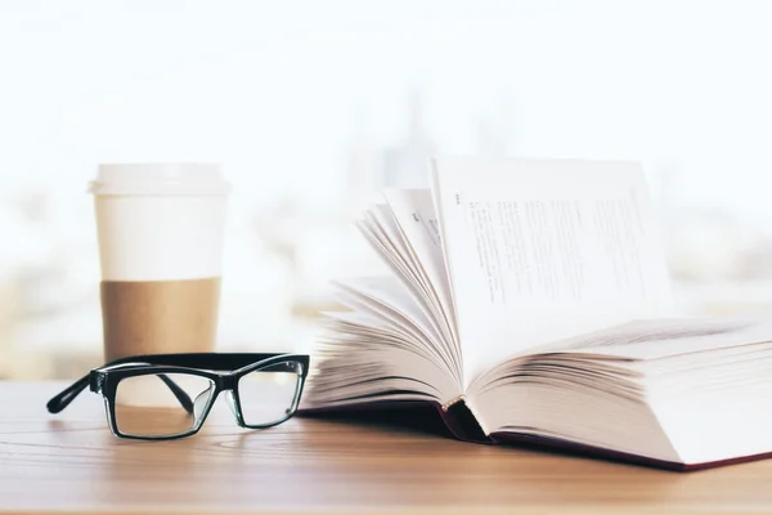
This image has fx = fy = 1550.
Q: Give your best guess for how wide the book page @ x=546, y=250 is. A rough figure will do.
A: 13 centimetres
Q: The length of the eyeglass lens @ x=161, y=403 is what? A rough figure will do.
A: 6 centimetres
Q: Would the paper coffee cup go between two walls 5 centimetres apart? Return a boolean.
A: false
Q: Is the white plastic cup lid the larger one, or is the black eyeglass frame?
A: the black eyeglass frame
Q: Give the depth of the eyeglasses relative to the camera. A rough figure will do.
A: 100 centimetres
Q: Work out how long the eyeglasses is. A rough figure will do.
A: 16 centimetres
